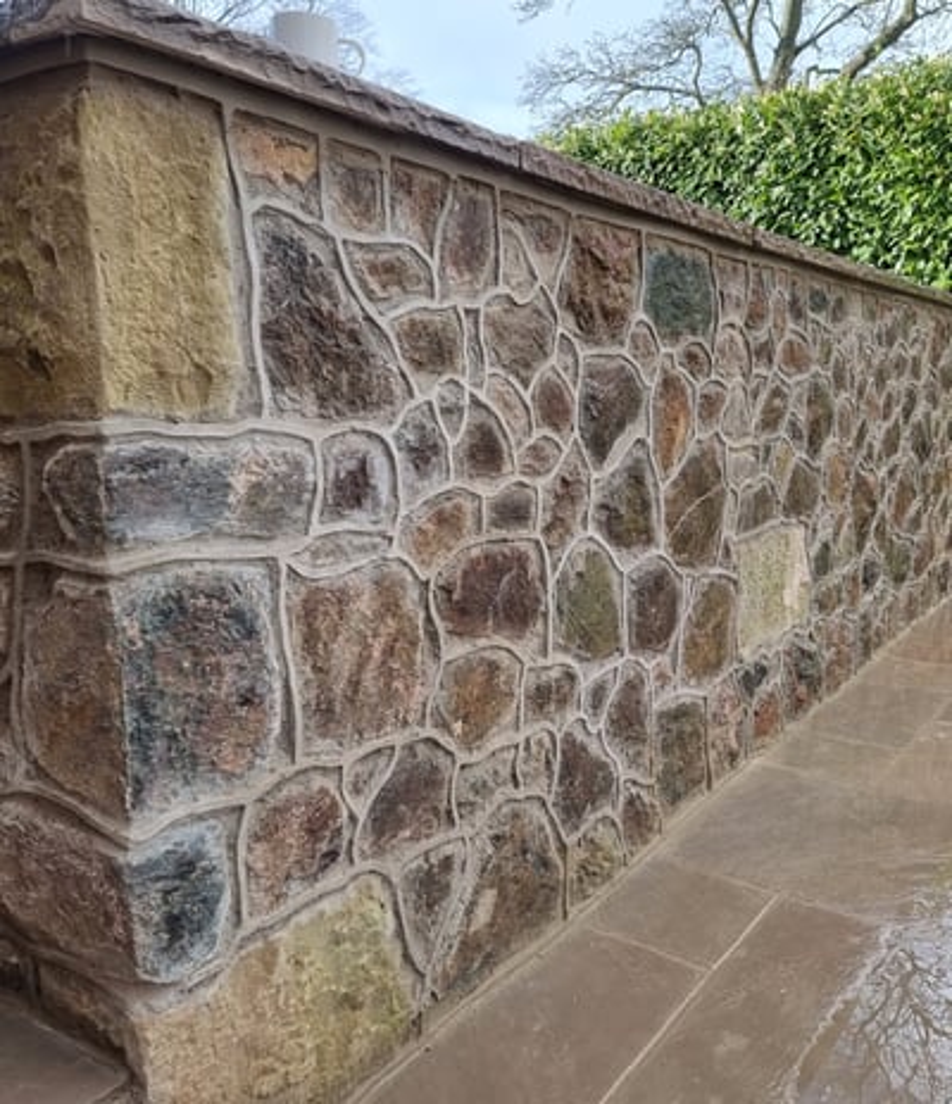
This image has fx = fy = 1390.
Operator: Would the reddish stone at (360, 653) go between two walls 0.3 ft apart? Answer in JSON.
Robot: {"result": false}
